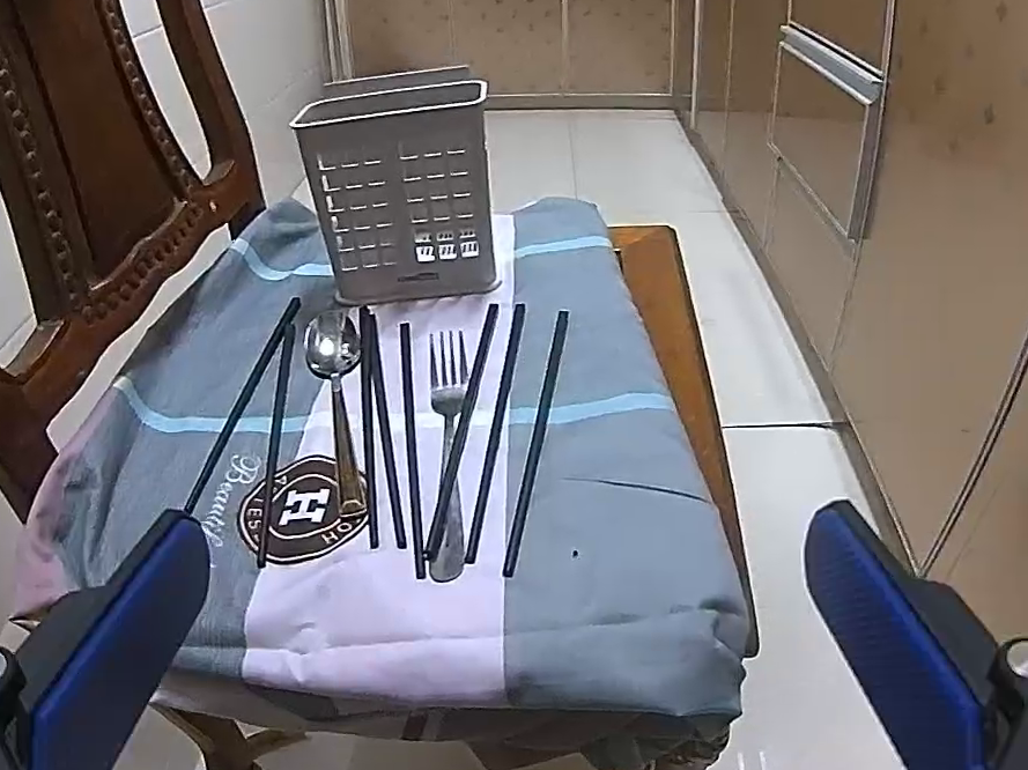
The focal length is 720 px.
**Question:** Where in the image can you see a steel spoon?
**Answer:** [334, 358]

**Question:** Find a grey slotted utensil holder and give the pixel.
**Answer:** [401, 191]

